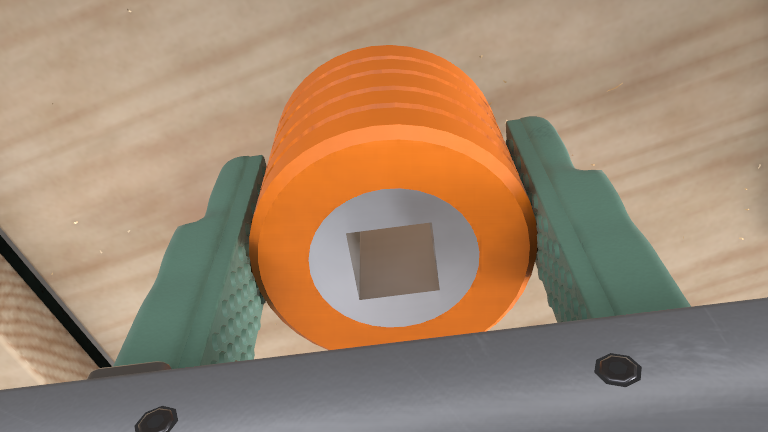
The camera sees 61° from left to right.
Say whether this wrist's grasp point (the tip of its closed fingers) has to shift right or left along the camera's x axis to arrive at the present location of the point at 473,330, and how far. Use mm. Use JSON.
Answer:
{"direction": "right", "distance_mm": 18}

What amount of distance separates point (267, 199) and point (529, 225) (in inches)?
1.99

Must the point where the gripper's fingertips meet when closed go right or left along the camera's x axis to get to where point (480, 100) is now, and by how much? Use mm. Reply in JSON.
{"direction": "right", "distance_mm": 21}

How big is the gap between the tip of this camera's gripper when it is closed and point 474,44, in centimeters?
11.2

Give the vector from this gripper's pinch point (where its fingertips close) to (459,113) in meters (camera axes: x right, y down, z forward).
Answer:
(0.014, -0.009, -0.034)

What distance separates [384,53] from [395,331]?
0.207 ft

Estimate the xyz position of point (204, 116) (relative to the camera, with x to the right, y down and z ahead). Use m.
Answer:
(-0.073, -0.041, 0.268)

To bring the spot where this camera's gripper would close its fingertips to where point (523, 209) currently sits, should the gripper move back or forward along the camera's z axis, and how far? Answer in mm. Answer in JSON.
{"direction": "back", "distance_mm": 38}

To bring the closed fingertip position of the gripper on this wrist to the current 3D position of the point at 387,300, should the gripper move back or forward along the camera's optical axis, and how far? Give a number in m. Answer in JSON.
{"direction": "back", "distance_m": 0.027}

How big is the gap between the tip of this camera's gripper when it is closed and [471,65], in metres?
0.112

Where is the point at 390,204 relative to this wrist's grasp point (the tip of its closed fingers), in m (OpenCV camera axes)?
(0.000, 0.009, -0.040)

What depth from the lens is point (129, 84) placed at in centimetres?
26.0

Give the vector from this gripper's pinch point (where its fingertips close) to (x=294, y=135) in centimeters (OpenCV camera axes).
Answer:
(-1.9, -0.5, -3.2)

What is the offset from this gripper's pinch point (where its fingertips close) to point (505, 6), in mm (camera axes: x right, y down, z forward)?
(45, -68, 84)

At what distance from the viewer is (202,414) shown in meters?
0.073

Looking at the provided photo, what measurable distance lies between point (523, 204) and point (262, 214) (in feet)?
0.163

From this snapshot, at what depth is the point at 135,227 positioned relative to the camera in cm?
29.5

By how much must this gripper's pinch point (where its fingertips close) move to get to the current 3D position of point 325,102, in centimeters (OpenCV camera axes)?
(-1.3, -1.3, -2.8)

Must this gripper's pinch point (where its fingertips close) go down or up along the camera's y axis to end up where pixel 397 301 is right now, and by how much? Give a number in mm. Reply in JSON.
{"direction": "down", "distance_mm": 29}

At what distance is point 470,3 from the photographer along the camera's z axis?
0.246 meters
